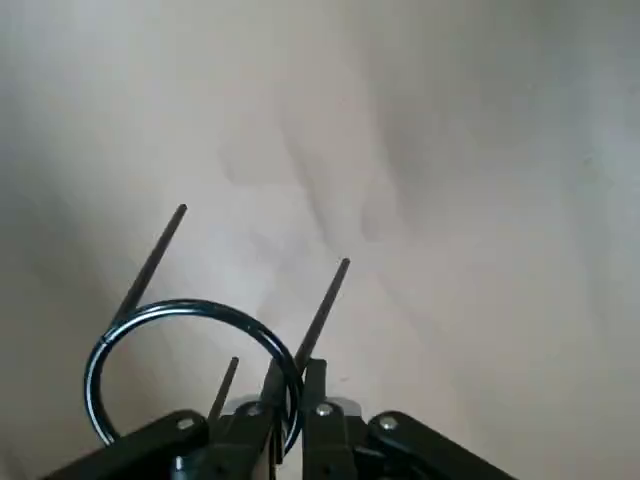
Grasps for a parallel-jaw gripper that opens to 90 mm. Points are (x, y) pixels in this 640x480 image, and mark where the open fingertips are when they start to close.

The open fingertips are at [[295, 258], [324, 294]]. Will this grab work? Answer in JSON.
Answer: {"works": false, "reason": "finger_hits_object"}

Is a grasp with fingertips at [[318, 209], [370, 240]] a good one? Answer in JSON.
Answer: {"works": false, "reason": "misses"}

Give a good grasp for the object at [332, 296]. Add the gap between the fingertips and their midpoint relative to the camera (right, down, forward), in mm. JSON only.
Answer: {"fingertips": [[315, 283], [347, 304]], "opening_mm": 29, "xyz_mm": [8, 39, 293]}

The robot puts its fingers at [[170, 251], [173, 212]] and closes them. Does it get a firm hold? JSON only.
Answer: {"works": false, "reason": "finger_hits_object"}

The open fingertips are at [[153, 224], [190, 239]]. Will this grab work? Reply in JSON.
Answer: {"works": true}

